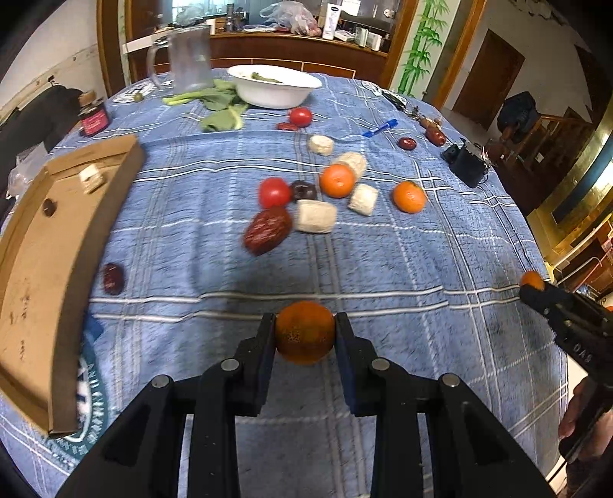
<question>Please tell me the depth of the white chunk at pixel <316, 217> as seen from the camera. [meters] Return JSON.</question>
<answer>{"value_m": 0.18}</answer>
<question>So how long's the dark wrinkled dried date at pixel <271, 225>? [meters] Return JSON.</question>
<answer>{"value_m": 0.04}</answer>
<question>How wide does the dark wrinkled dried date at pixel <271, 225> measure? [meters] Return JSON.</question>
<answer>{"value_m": 0.03}</answer>
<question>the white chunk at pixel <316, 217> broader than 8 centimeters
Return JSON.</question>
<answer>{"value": false}</answer>
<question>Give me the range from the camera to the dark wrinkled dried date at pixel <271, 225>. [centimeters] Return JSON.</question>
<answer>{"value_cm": 17}</answer>
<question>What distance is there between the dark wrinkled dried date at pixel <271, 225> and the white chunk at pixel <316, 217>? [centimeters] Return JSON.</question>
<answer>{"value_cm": 4}</answer>
